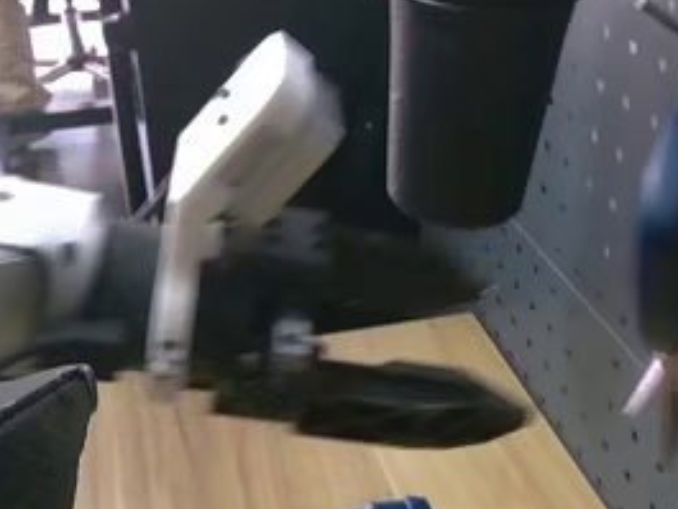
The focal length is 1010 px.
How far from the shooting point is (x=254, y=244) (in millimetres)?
301

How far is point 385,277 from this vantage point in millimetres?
321

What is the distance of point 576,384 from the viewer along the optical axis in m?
0.516

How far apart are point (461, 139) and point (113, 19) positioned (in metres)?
0.424

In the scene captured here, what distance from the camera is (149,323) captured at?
30.5cm

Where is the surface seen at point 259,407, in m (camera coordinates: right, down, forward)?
(-0.025, 0.049, 0.317)

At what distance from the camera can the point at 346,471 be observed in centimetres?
52.8

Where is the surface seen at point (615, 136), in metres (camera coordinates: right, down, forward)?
(0.121, -0.051, 0.443)

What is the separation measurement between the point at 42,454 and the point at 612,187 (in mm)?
394

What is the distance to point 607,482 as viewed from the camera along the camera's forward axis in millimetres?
491

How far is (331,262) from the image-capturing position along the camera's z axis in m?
0.311

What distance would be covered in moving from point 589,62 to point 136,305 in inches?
10.02

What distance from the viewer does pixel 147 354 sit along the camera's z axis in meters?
0.306

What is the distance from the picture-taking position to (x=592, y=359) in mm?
495

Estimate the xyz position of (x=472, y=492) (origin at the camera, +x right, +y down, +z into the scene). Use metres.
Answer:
(0.068, 0.122, 0.510)

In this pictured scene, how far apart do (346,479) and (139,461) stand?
4.43 inches
